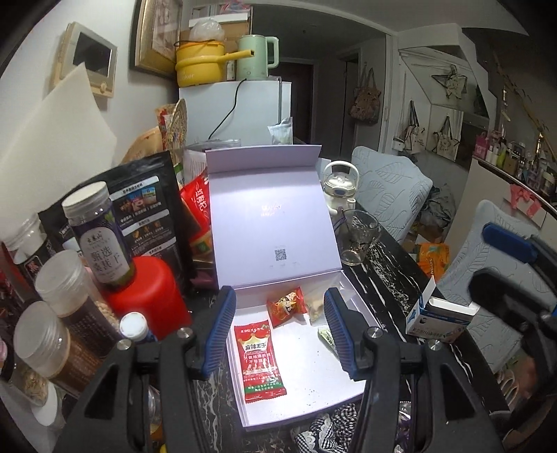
Q: Am I right that the spot at (216,345) is closer to the camera than the spot at (434,122), or not? (yes/no)
A: Yes
Q: Which object has the greater depth, the spot at (289,190) or the spot at (211,393)?
A: The spot at (289,190)
Q: How far off is the spot at (131,150) from whoever took this picture, in centimeters? A rough figure will do.
A: 27 centimetres
